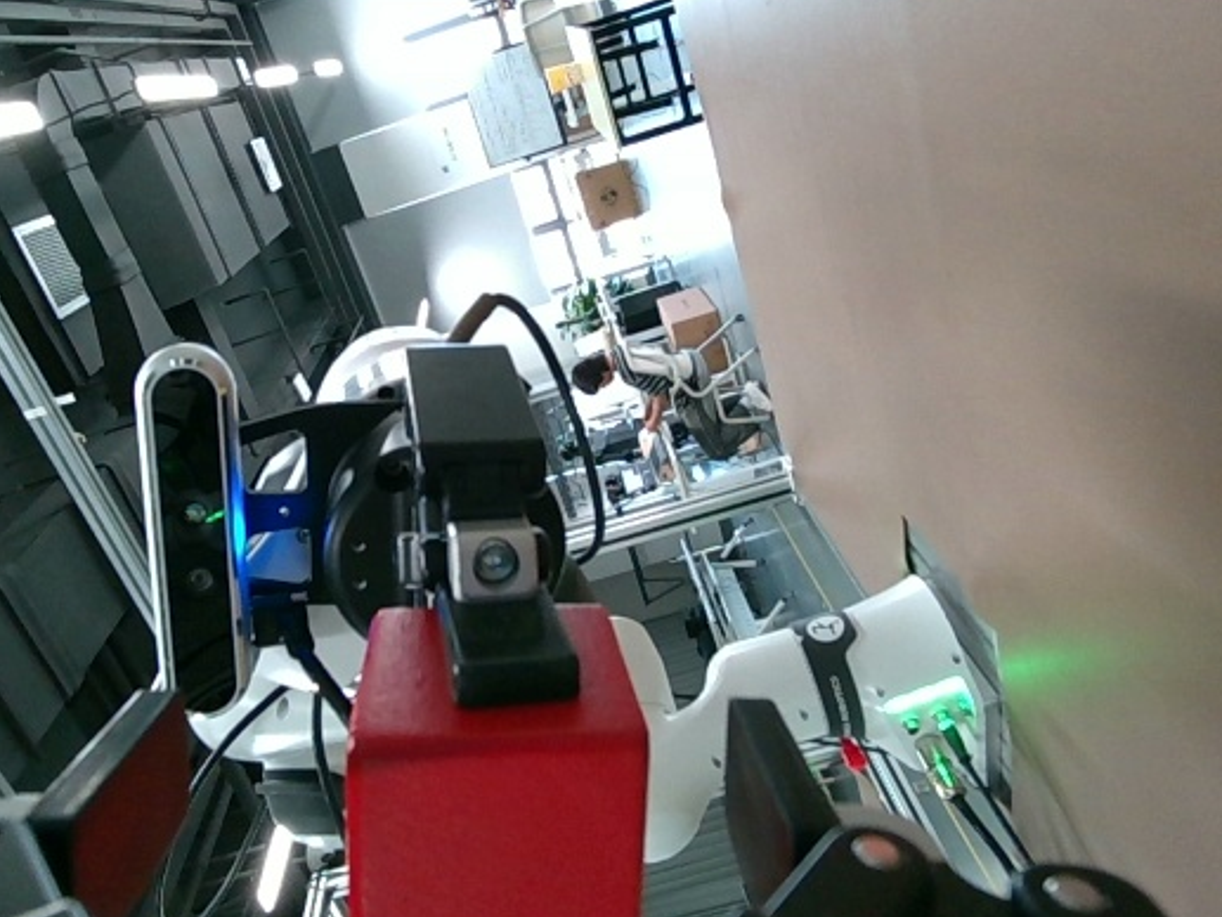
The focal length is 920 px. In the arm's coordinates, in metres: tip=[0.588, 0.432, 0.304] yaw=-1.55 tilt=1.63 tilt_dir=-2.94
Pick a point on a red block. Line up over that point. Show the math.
Red block: at (497, 818)
Going straight down, the gripper lands at: (516, 702)
Error right in the picture ≈ 0.012 m (measured parallel to the ground, though from here the point appears left of the landing spot)
Error up in the picture ≈ 0.013 m (measured parallel to the ground, though from here the point appears below the landing spot)
Picture right, in the arm's axes = (cos(yaw), sin(yaw)) = (cos(-1.55), sin(-1.55)) = (0.021, -1.000)
Picture up, in the arm's axes = (-sin(yaw), cos(yaw)) = (1.000, 0.021)
Move = error right × picture right + error up × picture up = 0.012 × (0.021, -1.000) + 0.013 × (1.000, 0.021) = (0.013, -0.012) m
Goal = tip + move = (0.588, 0.432) + (0.013, -0.012) = (0.601, 0.420) m
Distance to move = √(0.013² + (-0.012)²) = 0.018 m
Lined up to begin with (within 0.02 m)? 0.018 < 0.02, so yes
